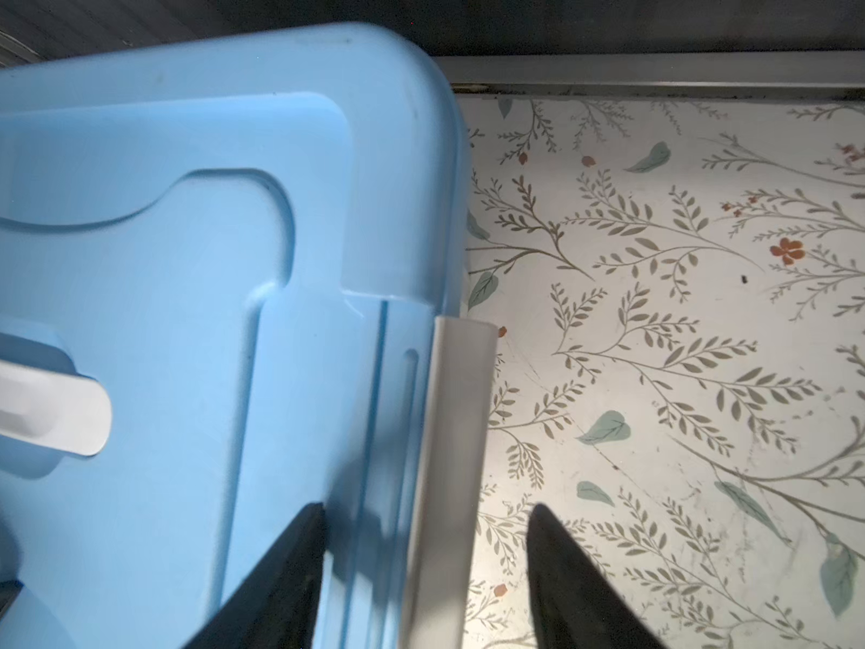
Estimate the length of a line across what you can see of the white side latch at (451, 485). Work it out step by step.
Actual span ≈ 1.6 cm
Edge pixels: (418, 482), (480, 489)
Span in the image = √((480 − 418)² + (489 − 482)²) = 62 px
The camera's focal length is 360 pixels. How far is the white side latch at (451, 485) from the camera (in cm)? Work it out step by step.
Depth = focal length × actual span / span in the image = 360 × 1.6 / 62 = 9.3 cm
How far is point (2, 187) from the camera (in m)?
0.15
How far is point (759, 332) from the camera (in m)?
0.21
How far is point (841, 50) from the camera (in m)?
0.22
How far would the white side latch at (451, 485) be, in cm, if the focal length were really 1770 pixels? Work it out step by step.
Depth = focal length × actual span / span in the image = 1770 × 1.6 / 62 = 45.7 cm
